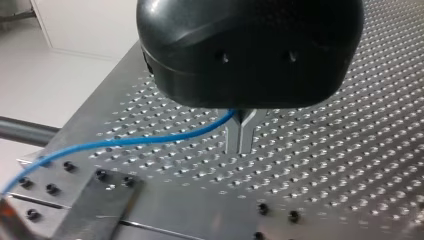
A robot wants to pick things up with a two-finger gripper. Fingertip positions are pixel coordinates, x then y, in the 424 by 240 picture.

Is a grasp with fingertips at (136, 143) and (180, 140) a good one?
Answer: No

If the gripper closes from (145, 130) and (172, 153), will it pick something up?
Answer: No

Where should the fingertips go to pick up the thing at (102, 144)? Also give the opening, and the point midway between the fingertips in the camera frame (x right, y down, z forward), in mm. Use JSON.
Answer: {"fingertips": [[124, 163], [132, 130]], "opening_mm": 50, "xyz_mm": [-101, 20, 352]}

